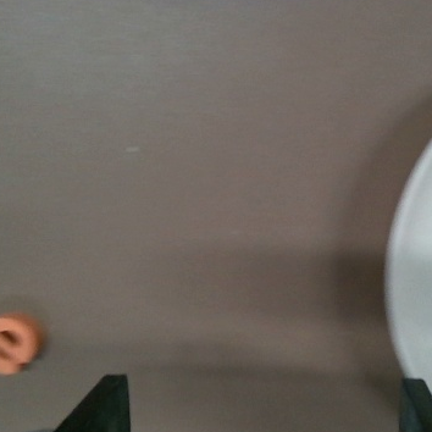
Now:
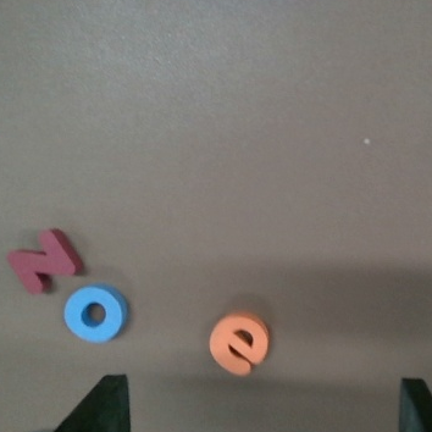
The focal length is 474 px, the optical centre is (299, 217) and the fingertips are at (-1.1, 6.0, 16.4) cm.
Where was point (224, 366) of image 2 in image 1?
out of view
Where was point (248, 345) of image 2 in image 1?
[13, 345]
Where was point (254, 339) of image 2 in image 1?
[20, 339]
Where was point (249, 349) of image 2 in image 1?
[15, 349]
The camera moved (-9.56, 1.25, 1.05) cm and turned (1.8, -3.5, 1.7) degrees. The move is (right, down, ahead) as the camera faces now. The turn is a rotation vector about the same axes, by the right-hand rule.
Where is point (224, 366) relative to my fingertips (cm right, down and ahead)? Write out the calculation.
In image 1: out of view, so can't triangulate
Depth ≈ 21.0 cm
Right of the camera = (x − centre x) × depth ÷ focal length = (224 − 299) × 21.0 ÷ 474 = -3.3 cm
Down from the camera = (y − centre y) × depth ÷ focal length = (366 − 217) × 21.0 ÷ 474 = 6.6 cm
From the fingertips = (right, down, depth) − fingertips = (-3.3, 6.6, 21.0) − (-1.1, 6.0, 16.4) = (-2.2, 0.6, 4.6) cm
Between the fingers? no
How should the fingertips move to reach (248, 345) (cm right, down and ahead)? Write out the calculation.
In image 1: (13, 345)
Lens distortion: small
With the camera's turn undone = (13, 345) rotated by (-1.8, 3.5, -1.7) degrees = (53, 364)
Parallax in x = 53 − 248 = -195 px
Pixels from centre = 53 − 299 = -246 px
Depth = (focal length × move right − pixels from centre × move ahead) ÷ parallax = (474 × (-9.56) − (-246) × 1.05) ÷ (-195) = (-4531.44 − (-258.3)) ÷ (-195) = -4273.14 ÷ (-195) = 21.9 cm
Right of the camera = (x − centre x) × depth ÷ focal length = (248 − 299) × 21.9 ÷ 474 = -2.4 cm
Down from the camera = (y − centre y) × depth ÷ focal length = (345 − 217) × 21.9 ÷ 474 = 5.9 cm
From the fingertips = (right, down, depth) − fingertips = (-2.4, 5.9, 21.9) − (-1.1, 6.0, 16.4) = (-1.3, -0.1, 5.5) cm
Between the fingers? no
